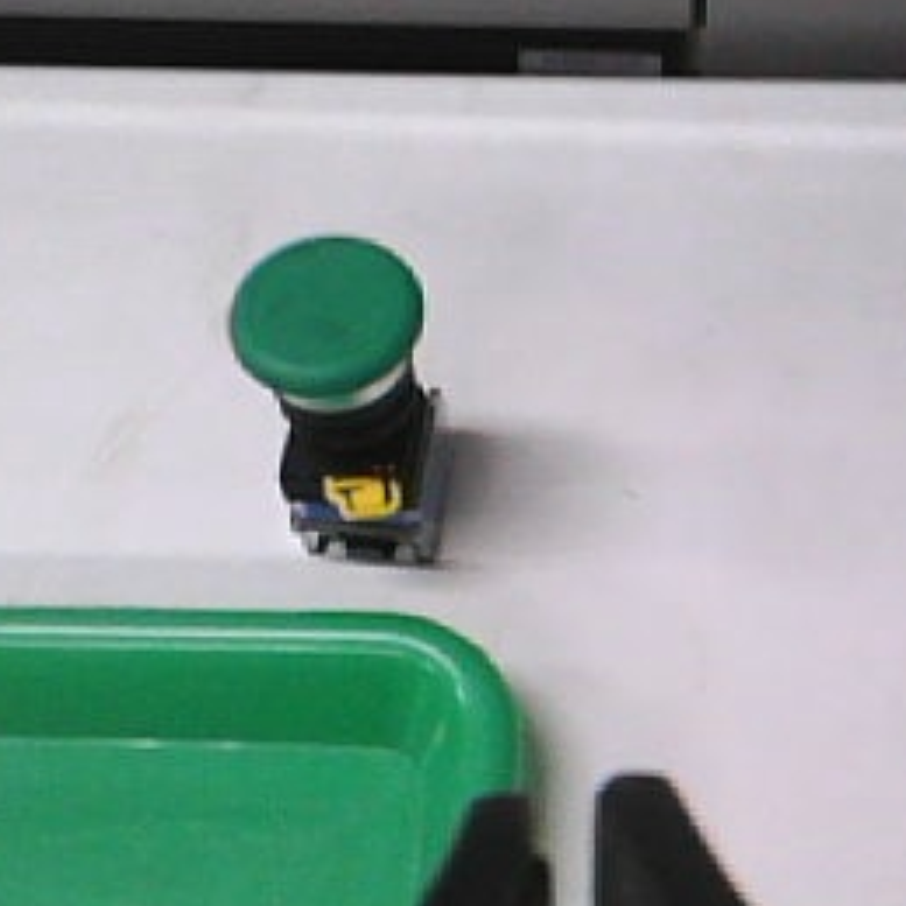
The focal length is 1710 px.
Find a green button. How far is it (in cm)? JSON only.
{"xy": [330, 313], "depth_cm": 32.3}
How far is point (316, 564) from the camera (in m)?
0.379
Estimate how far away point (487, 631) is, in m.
0.369
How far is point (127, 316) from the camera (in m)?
0.422
